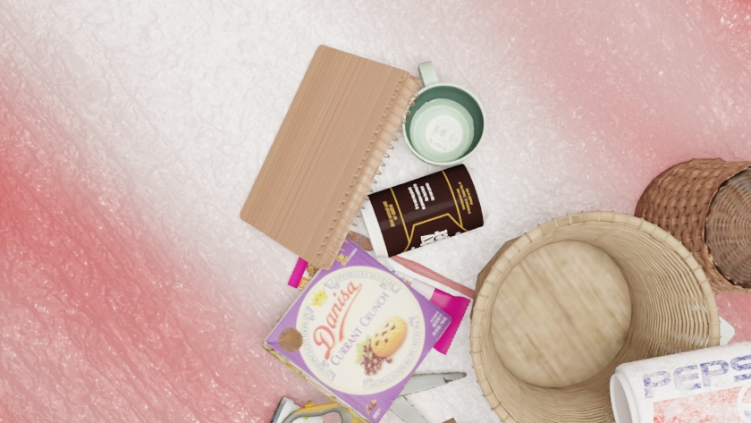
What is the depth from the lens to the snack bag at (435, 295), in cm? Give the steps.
Opposite edges: (297, 260), (457, 331)
Physical span across the view ≈ 19.7 cm
Span in the image = √((457 - 297)² + (331 - 260)²) = 175 px
Focal length ≈ 820 px
Distance from the camera = focal length × physical span / span in the image = 820 × 19.7 / 175 = 92.3 cm
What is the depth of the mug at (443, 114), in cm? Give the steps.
Opposite edges: (430, 61), (430, 164)
Physical span across the view ≈ 10.8 cm
Span in the image = 164 - 61 = 103 px
Distance from the camera = focal length × physical span / span in the image = 820 × 10.8 / 103 = 86.0 cm
